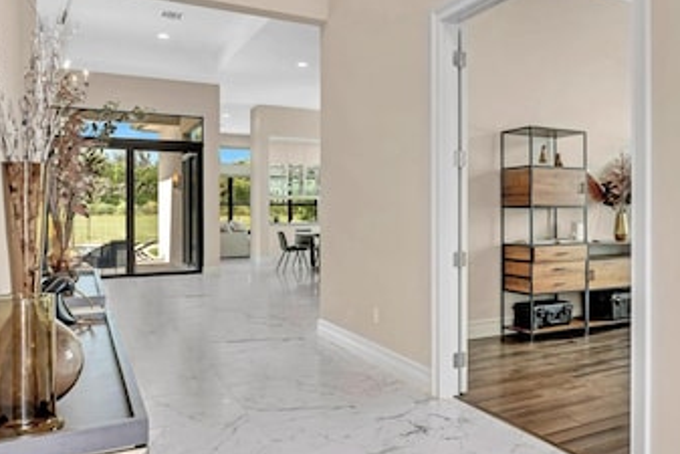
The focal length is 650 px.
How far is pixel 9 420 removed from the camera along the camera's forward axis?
151 cm

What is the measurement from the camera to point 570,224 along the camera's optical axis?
6.04 m

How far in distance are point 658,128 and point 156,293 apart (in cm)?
786

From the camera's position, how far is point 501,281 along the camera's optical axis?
5772 mm

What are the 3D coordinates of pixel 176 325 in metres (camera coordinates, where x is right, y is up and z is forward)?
(-1.52, -0.96, 6.66)

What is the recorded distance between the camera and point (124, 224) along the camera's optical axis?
11.4 metres

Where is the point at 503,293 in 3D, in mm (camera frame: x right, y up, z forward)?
(1499, -610, 5784)

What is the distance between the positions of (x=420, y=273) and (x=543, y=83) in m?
2.90

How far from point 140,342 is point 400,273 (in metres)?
2.69

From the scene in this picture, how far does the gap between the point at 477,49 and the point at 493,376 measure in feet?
9.81

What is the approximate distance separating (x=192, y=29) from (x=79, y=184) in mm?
5833

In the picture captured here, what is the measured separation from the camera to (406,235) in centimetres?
423

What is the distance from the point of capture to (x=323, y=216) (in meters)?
5.62

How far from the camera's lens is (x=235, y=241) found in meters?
16.1

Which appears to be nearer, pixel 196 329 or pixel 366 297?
pixel 366 297

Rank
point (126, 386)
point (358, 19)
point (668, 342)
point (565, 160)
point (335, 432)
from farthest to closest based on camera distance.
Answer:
point (565, 160), point (358, 19), point (335, 432), point (668, 342), point (126, 386)

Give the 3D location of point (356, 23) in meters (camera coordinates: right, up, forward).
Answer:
(0.14, 1.51, 4.93)

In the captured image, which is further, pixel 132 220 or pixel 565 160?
pixel 132 220

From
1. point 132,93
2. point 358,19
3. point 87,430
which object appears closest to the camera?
point 87,430

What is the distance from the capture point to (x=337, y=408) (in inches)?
147

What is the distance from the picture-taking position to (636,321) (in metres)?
2.37

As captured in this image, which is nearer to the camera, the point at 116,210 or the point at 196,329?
the point at 196,329

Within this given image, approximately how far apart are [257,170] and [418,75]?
31.8 feet
